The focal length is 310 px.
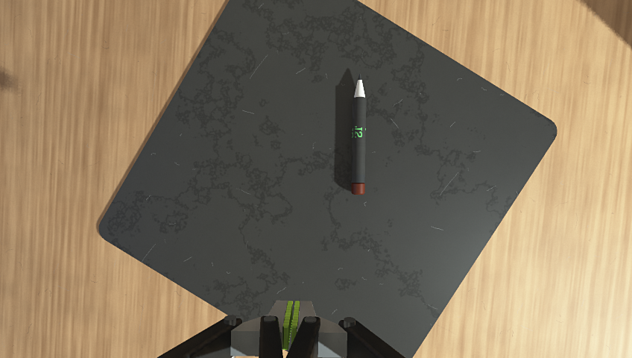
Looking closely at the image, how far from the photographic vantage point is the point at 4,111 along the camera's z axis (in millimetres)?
270

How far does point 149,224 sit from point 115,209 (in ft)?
0.107

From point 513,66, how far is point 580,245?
16.1 centimetres

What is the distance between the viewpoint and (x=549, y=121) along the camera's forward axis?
25.9 cm

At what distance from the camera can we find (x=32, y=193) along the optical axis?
0.894ft

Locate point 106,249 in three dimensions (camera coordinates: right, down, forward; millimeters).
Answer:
(-183, 62, 273)

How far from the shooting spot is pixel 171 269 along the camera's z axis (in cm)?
27.1

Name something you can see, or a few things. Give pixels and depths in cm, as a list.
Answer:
- pen (358, 139): 25.2 cm

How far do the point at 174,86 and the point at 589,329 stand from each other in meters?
0.411

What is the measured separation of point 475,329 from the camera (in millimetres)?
269

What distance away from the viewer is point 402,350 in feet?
0.884

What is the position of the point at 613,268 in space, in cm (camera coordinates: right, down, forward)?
(25.3, 7.6, 26.5)

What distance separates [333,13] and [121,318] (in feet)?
1.055

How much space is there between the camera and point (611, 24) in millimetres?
257

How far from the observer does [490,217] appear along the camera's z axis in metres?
0.263
